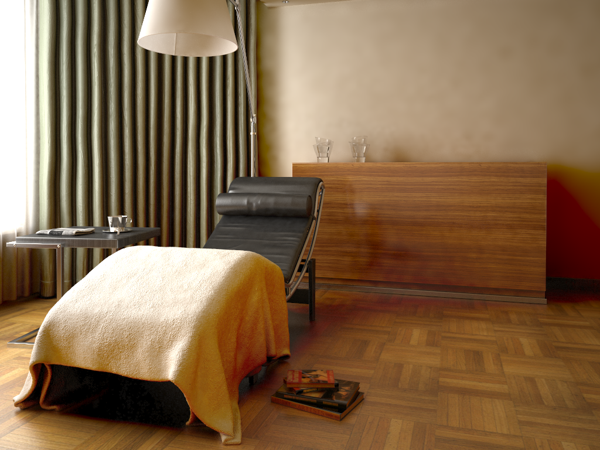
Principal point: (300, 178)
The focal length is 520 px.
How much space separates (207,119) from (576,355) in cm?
275

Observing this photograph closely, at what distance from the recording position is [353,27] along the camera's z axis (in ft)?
13.2

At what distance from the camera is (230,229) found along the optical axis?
2.99 metres

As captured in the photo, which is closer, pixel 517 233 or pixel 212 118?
pixel 517 233

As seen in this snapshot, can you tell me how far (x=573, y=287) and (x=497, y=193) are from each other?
957mm

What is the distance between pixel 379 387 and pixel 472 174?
70.7 inches

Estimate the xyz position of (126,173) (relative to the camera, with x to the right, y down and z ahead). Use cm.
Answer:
(-119, -3, 356)

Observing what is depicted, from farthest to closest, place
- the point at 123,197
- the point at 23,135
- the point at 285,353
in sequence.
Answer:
the point at 123,197 → the point at 23,135 → the point at 285,353

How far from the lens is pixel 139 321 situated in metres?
1.69

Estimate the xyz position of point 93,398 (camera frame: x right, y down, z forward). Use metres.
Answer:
(-0.76, 0.81, 1.90)

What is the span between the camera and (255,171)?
352cm

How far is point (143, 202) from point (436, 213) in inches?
79.4

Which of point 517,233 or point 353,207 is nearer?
point 517,233

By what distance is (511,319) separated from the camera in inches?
116

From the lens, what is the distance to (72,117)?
11.3ft

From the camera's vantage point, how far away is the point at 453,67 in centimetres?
381

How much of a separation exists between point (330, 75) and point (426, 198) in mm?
1286

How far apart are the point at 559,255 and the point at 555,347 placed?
135 centimetres

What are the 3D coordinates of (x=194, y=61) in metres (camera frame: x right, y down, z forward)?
(-0.77, -0.86, 3.80)

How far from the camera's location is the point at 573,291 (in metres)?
3.60

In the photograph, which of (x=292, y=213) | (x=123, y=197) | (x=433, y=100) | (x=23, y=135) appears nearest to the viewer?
(x=292, y=213)

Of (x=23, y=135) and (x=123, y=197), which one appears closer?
(x=23, y=135)

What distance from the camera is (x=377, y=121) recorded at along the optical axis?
3979 mm
